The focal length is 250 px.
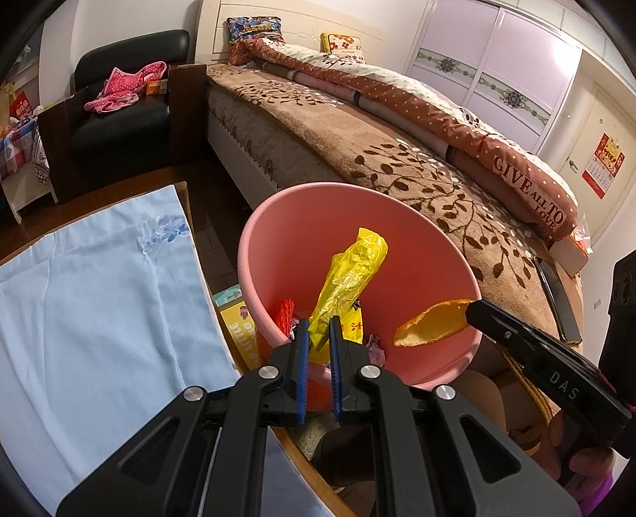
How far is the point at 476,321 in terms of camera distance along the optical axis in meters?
0.137

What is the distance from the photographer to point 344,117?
50.8 cm

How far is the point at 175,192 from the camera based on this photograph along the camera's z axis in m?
0.227

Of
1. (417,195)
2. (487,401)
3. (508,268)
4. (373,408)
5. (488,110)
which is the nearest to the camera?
(373,408)

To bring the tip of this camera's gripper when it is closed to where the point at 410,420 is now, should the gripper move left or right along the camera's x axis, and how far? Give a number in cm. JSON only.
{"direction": "right", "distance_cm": 2.5}

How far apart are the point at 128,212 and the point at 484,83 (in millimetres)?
2868

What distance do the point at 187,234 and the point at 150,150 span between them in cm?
113.0

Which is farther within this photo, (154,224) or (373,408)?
(154,224)

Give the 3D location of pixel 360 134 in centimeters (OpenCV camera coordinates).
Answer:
(8.4, -26.2, 44.8)

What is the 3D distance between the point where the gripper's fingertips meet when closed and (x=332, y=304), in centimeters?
1.6

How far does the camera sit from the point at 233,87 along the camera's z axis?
26.74 inches

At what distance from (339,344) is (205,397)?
0.055 m

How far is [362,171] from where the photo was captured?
376 mm

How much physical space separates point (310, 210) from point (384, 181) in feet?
0.552

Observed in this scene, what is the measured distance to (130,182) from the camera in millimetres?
923

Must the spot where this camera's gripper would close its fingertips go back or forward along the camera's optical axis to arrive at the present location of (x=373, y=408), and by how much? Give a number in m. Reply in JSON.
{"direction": "back", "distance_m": 0.065}

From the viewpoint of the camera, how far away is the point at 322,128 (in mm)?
448

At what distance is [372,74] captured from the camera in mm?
526

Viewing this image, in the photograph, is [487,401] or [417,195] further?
[417,195]

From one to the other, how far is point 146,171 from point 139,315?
122.3 centimetres

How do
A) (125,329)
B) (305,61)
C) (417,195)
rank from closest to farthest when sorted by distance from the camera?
(125,329), (417,195), (305,61)

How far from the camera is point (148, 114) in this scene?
77.4 centimetres

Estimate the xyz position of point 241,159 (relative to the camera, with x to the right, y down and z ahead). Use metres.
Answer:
(-0.275, -0.361, 0.778)

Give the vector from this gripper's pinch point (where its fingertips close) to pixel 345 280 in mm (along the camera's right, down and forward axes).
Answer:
(15, -25, 4)

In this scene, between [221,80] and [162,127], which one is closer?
[221,80]

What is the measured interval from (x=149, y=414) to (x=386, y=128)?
0.633m

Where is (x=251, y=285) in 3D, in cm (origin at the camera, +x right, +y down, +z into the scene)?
(-4.2, 1.4, 14.7)
